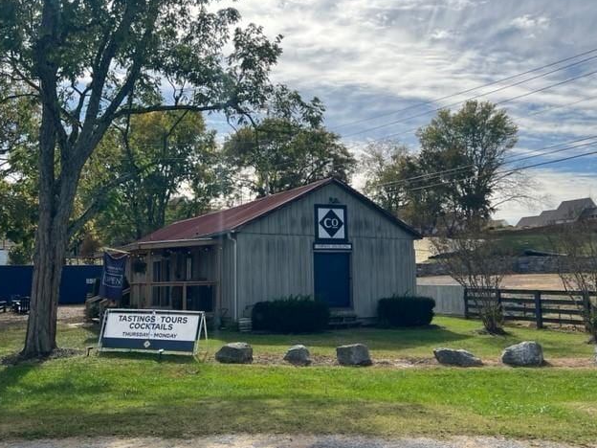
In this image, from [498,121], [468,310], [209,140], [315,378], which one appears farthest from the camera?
[498,121]

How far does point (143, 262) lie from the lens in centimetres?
2654

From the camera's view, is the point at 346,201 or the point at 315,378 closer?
the point at 315,378

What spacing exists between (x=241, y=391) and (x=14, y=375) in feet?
13.9

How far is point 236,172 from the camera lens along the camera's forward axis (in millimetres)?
49412

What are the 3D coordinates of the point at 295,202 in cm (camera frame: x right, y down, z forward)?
(-11, -69, 2088)

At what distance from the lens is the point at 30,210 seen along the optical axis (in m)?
28.3

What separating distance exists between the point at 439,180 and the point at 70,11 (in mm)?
55805

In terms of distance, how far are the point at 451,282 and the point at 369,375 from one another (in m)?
27.2

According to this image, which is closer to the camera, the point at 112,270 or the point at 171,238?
the point at 112,270

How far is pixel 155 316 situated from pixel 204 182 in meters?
27.2

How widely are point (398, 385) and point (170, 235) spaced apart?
17.6m

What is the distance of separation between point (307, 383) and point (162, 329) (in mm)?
4071

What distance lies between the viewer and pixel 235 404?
8.22 metres

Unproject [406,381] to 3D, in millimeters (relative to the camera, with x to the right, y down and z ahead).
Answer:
(1683, 2461, 10223)

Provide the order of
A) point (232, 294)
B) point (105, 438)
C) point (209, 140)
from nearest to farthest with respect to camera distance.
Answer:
point (105, 438)
point (232, 294)
point (209, 140)

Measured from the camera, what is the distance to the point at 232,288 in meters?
19.7

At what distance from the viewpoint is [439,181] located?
64.8 m

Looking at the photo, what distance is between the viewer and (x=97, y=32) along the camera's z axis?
485 inches

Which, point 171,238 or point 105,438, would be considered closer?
point 105,438

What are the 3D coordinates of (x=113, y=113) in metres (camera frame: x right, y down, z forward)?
(-3.95, -2.36, 13.96)

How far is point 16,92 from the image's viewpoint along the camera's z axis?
20616 millimetres

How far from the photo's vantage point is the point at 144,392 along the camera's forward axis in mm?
9247
